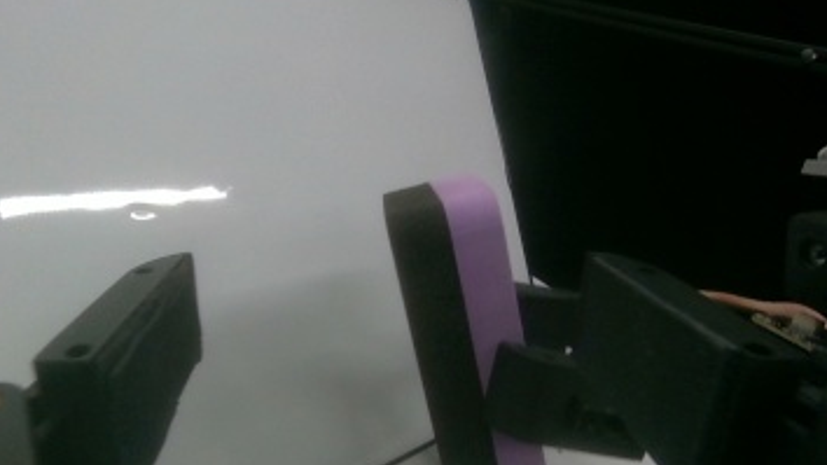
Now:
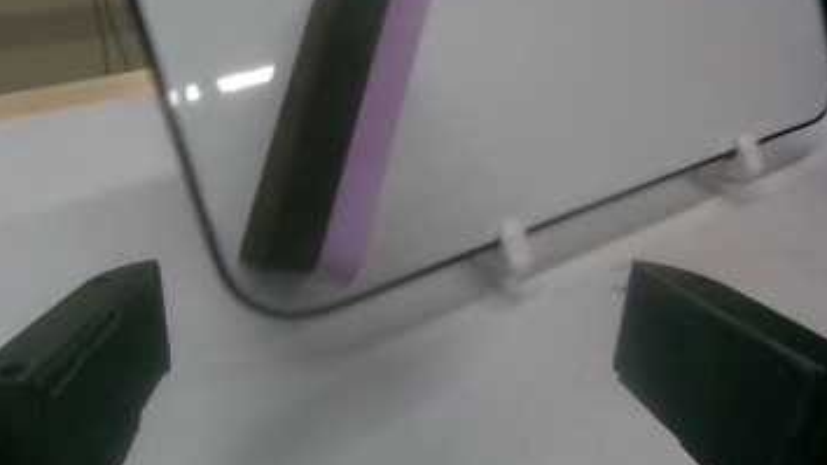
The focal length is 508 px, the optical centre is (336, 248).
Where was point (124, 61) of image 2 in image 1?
out of view
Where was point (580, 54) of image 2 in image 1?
[281, 334]
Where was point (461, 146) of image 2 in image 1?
hidden
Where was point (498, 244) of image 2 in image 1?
out of view
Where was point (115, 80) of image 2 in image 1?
out of view
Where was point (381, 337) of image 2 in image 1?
out of view
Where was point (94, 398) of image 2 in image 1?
on the gripper
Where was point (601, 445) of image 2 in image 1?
out of view
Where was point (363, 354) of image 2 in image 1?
out of view
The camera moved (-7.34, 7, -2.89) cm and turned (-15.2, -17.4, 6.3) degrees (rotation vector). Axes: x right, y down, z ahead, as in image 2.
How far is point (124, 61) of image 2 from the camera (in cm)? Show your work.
In image 1: out of view, so can't triangulate
Estimated depth ≈ 126.2 cm
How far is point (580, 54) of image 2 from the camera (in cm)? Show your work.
In image 1: (281, 334)
Lens distortion: small
Without the rotation = (281, 334) rotated by (15.2, 17.4, -6.3) degrees = (440, 195)
Disparity in y = 195 - 54 = 141 px
Pixels from centre = 195 - 248 = -53 px
Depth = (focal length * move down - pixels from centre * move ahead) / disparity = (508 * 7 - (-53) * (-2.89)) / 141 = (3556 - 153.17) / 141 = 3402.83 / 141 = 24.1 cm
